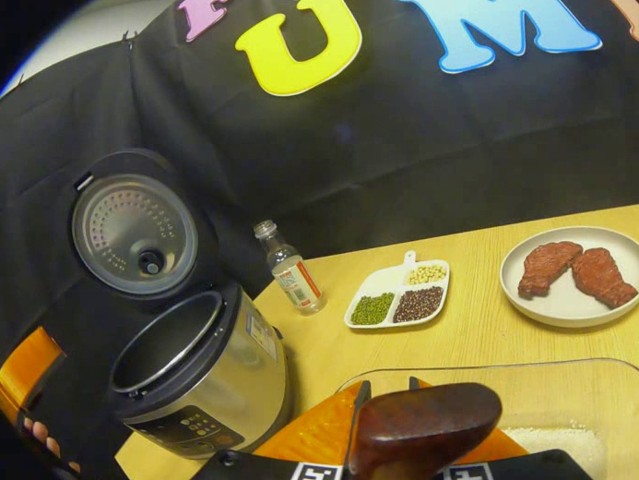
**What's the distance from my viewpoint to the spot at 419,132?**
53 cm.

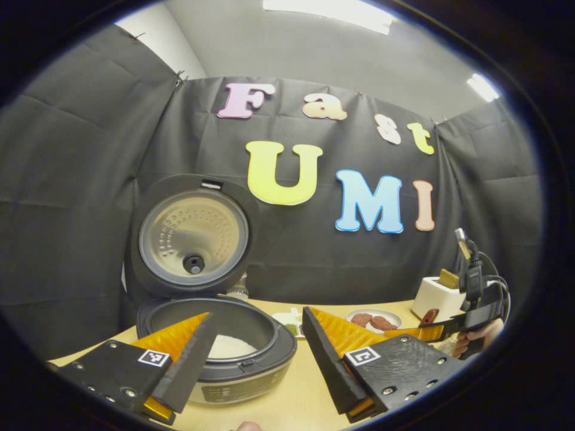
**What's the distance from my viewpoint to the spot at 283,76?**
112 cm.

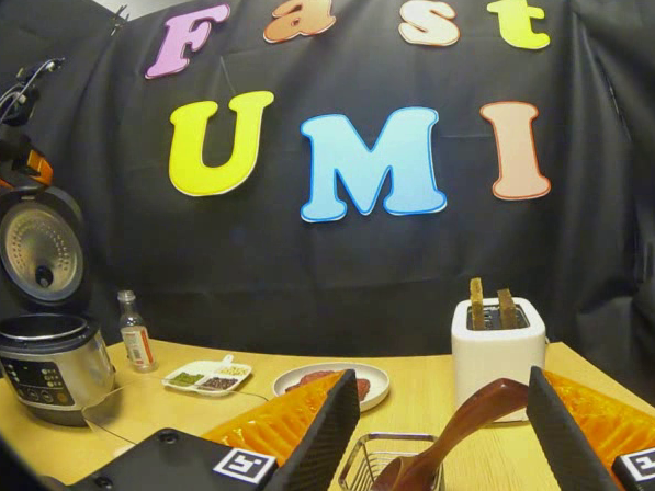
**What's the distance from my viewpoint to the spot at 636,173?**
60 cm.

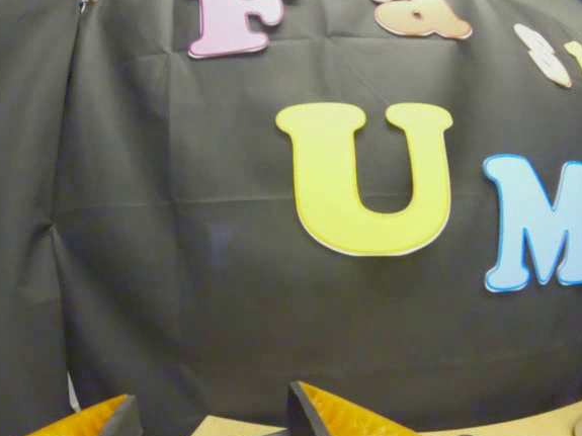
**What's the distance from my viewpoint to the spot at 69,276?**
59 cm.

